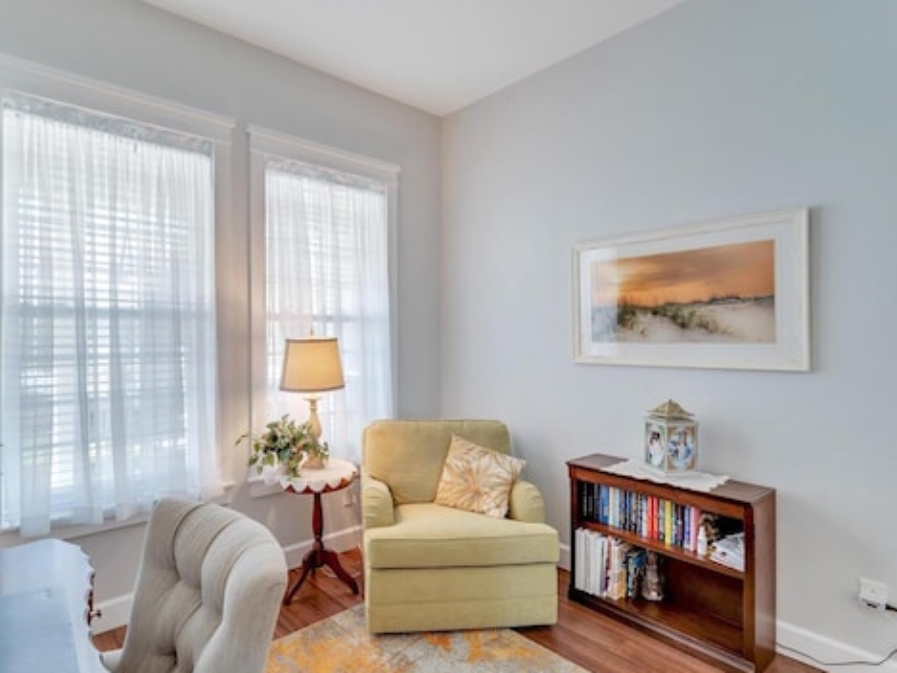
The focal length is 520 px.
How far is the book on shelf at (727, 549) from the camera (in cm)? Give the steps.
Edges: (740, 532), (740, 571)
Real span ≈ 16.1 cm
Apparent span = 571 - 532 = 39 px
Distance from the camera = focal length · real span / apparent span = 520 · 16.1 / 39 = 214.7 cm
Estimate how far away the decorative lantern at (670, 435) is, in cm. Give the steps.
Edges: (670, 399), (670, 471)
Real span ≈ 31.8 cm
Apparent span = 471 - 399 = 72 px
Distance from the camera = focal length · real span / apparent span = 520 · 31.8 / 72 = 229.7 cm
